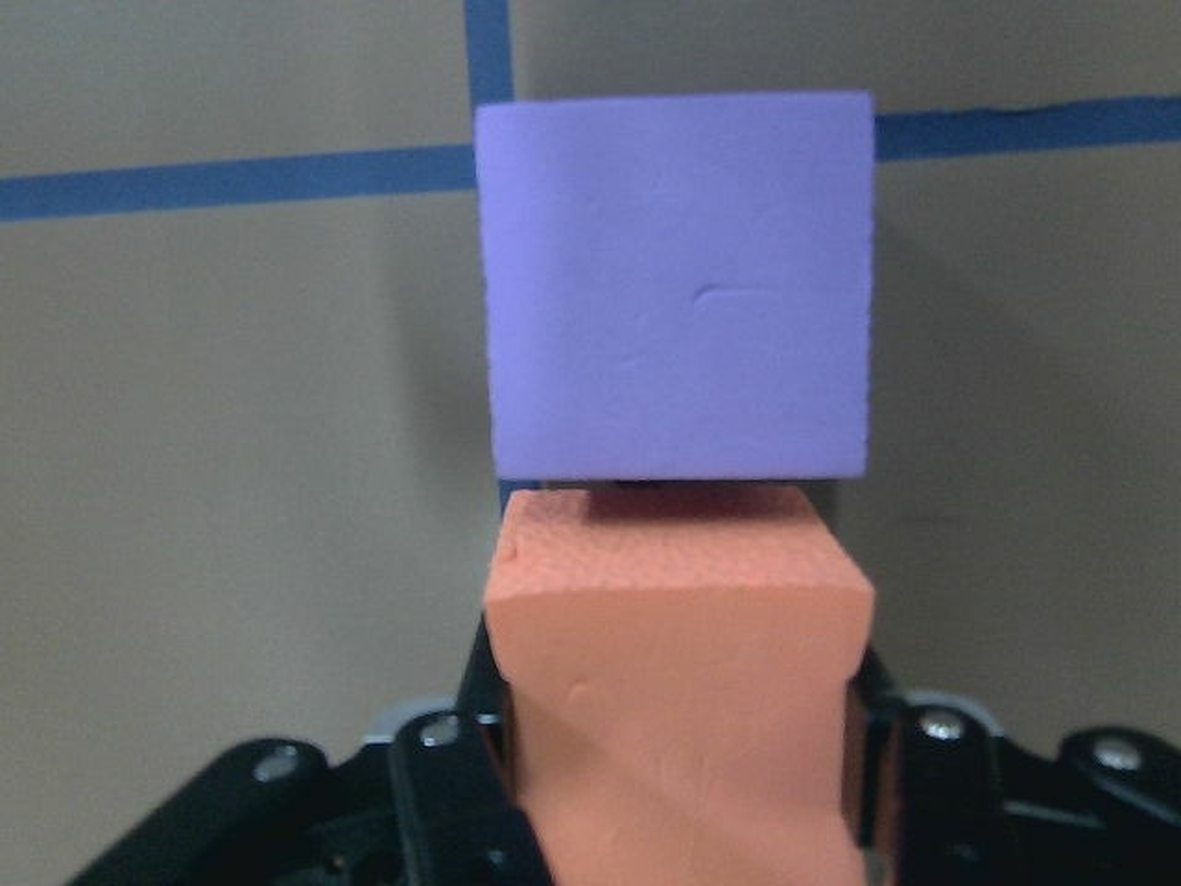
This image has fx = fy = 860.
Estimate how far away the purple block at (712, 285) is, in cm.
13.3
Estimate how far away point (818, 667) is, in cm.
12.9
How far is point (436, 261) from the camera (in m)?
0.207
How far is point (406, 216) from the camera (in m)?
0.206
